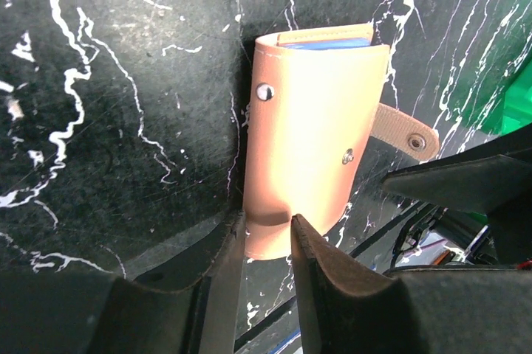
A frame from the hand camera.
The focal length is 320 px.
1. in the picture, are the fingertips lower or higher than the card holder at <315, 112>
lower
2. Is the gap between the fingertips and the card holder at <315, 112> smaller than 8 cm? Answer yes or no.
yes
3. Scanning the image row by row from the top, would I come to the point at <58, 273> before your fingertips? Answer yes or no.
no
